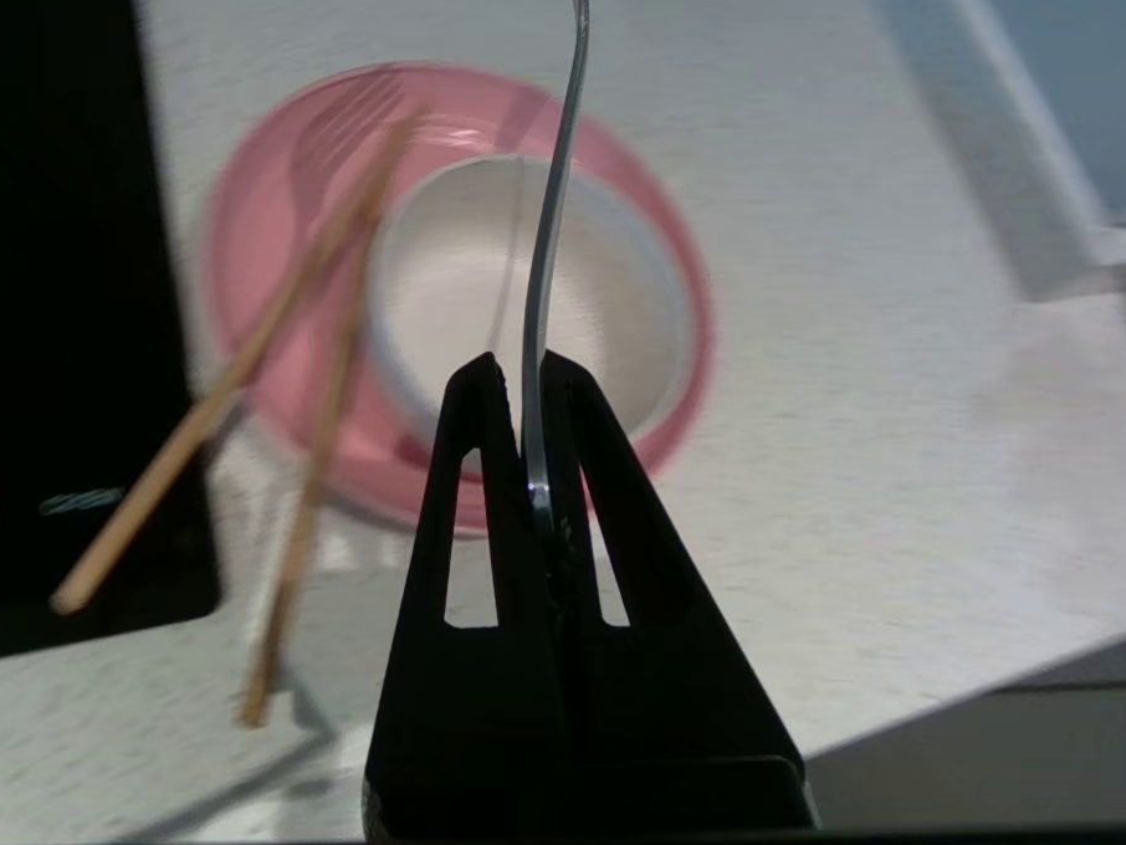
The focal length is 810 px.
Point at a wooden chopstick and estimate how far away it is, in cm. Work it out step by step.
Position in the image: (318, 456)
Edge pixels: (251, 727), (389, 175)
Size in pixels = sqrt((389 - 251)^2 + (727 - 175)^2) = 569 px
Real size ≈ 20.5 cm
Depth = focal length * real size / size in pixels = 810 * 20.5 / 569 = 29.2 cm
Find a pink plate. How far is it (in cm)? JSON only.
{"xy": [495, 114], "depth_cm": 34.5}
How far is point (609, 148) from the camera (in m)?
0.348
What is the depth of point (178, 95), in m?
0.333
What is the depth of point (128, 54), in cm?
33.1
